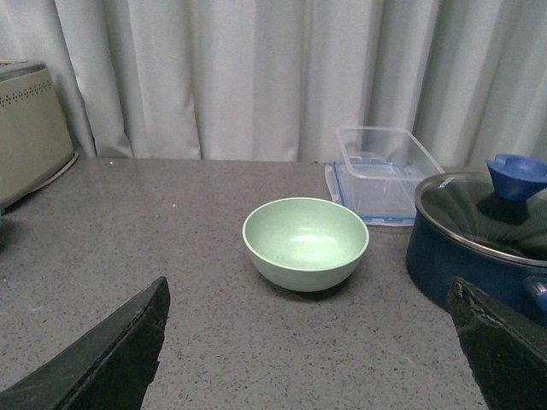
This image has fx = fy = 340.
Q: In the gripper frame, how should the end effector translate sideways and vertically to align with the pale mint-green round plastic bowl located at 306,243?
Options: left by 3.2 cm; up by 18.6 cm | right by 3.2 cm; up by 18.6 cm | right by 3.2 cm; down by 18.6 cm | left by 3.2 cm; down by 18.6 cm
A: right by 3.2 cm; down by 18.6 cm
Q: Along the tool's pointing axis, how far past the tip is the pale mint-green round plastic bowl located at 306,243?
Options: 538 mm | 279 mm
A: 279 mm
